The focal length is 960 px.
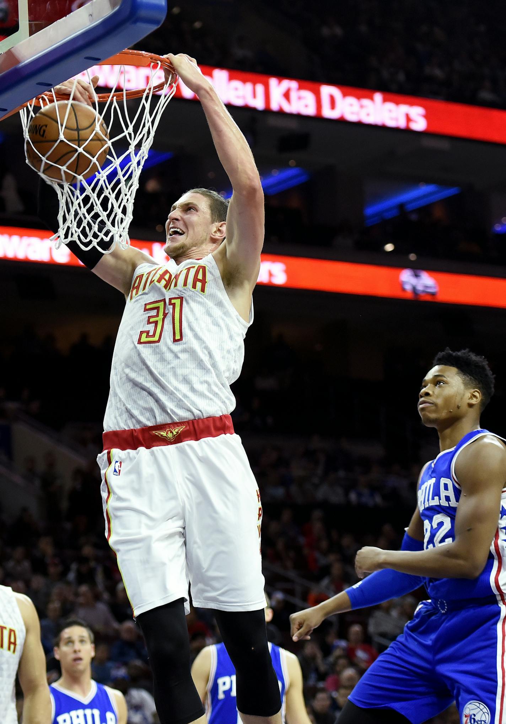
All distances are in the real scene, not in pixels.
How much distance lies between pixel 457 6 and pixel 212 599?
20896 mm

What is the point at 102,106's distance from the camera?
4309 millimetres

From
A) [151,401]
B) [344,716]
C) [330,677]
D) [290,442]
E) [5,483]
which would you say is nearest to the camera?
[151,401]

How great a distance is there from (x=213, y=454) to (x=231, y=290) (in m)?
0.65

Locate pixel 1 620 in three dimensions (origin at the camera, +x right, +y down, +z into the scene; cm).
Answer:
(-99, 101, 375)

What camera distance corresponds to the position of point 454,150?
1977 centimetres

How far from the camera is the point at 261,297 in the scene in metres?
19.8

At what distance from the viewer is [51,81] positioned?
10.3ft

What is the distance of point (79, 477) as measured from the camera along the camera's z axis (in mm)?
13742

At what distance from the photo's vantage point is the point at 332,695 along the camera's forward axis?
930 centimetres

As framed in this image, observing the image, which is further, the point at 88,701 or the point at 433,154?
the point at 433,154

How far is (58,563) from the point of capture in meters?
11.3

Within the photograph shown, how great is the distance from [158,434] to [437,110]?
476 inches

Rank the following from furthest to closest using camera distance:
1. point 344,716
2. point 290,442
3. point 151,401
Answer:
point 290,442 → point 344,716 → point 151,401

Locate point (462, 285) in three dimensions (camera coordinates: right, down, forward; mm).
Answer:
(3249, -1191, 14828)

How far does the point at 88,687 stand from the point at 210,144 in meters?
14.4

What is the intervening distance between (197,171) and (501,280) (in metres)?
7.30

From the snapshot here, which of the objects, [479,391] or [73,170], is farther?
[479,391]

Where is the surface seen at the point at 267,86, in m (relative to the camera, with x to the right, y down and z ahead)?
(0.19, -3.83, 13.27)

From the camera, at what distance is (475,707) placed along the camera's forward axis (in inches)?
146

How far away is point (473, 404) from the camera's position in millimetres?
4371

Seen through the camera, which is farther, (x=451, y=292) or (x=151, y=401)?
(x=451, y=292)

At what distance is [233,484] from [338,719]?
1.38m
